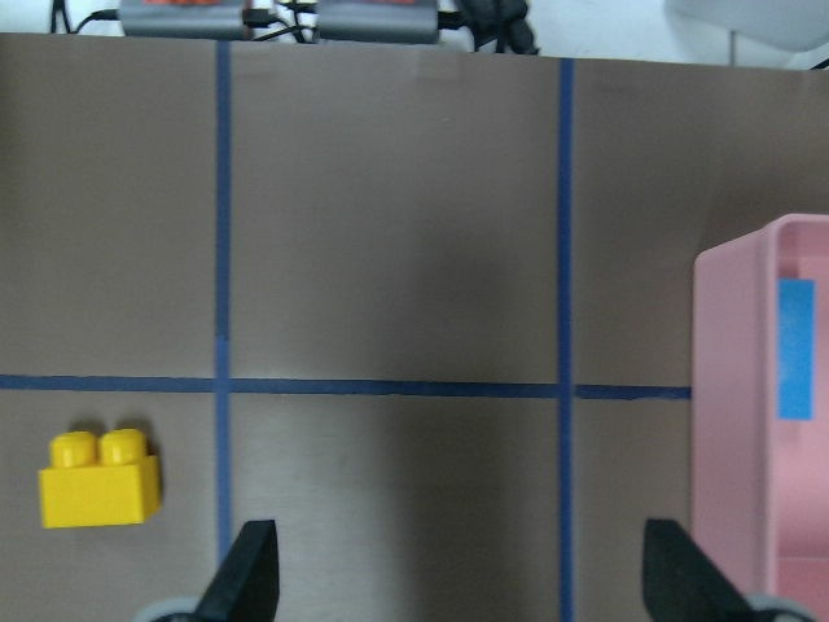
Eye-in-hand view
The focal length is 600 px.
What's the range from the camera to the yellow block near x=87, y=491?
(a) 15 in
(b) 8 in
(c) 5 in
a

Need depth of the blue block near x=795, y=329 from the camera.
(a) 25 in
(b) 16 in
b

In the photo, does the blue block near x=795, y=329 appear to the left of the hand?
(a) No
(b) Yes
a

Looking at the image, how far left or right of the fingertips is the yellow block near x=87, y=491?
(a) left 9 in
(b) right 9 in
a

